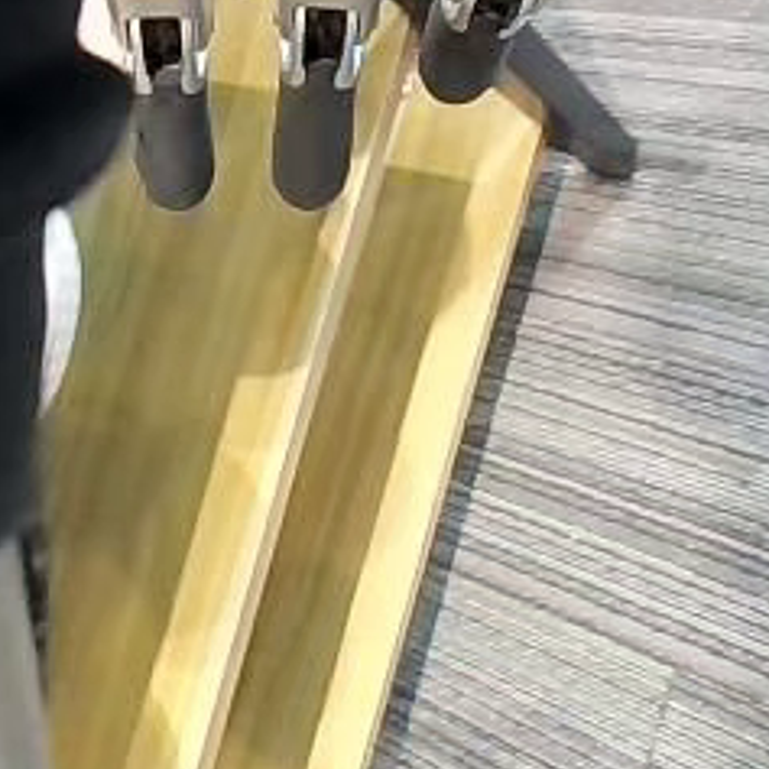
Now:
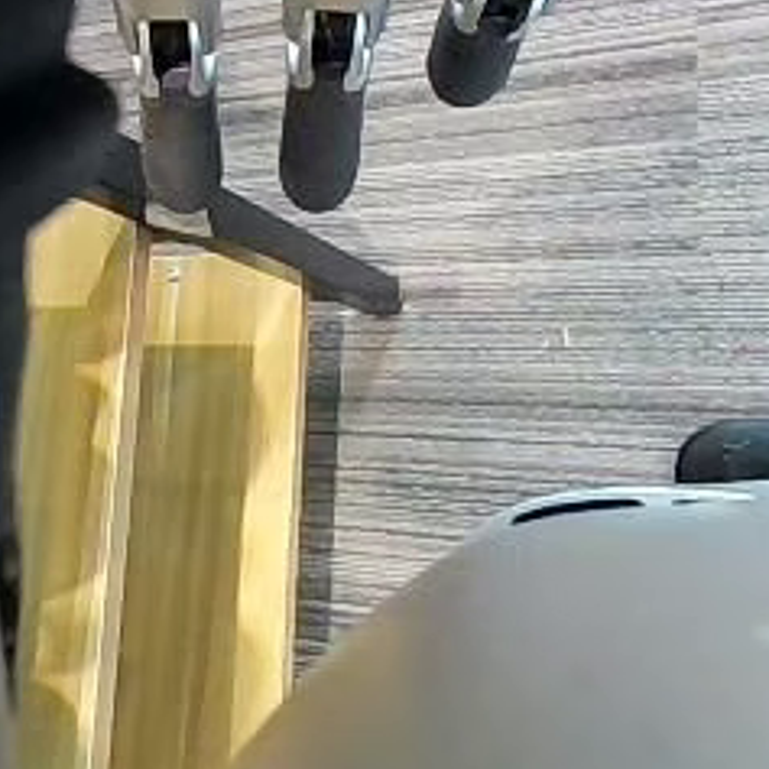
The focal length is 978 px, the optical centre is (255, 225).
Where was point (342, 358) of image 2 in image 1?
[553, 214]
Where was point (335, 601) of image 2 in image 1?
[489, 451]
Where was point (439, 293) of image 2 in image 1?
[680, 166]
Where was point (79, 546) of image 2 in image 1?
[287, 335]
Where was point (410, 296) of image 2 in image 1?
[646, 164]
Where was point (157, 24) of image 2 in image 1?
on the gripper
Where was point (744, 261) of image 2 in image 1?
out of view
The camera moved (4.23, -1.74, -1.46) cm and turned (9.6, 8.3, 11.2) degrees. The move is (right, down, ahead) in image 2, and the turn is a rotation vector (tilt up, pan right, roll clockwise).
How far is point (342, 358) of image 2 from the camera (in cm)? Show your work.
In image 1: (553, 214)
Lens distortion: small
With the camera's turn undone = (553, 214) rotated by (-9.6, -8.3, -11.2) degrees = (414, 333)
Shift in x = 414 - 342 = 72 px
Pixels from centre = 414 - 255 = 159 px
Depth = (focal length * move right - pixels from centre * move ahead) / shift = (978 * 4.23 - 159 * (-1.46)) / 72 = (4136.94 - (-232.14)) / 72 = 4369.08 / 72 = 60.7 cm
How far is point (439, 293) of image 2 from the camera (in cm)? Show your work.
In image 1: (680, 166)
Lens distortion: small
With the camera's turn undone = (680, 166) rotated by (-9.6, -8.3, -11.2) degrees = (518, 264)
Shift in x = 518 - 439 = 79 px
Pixels from centre = 518 - 255 = 263 px
Depth = (focal length * move right - pixels from centre * move ahead) / shift = (978 * 4.23 - 263 * (-1.46)) / 79 = (4136.94 - (-383.98)) / 79 = 4520.92 / 79 = 57.2 cm
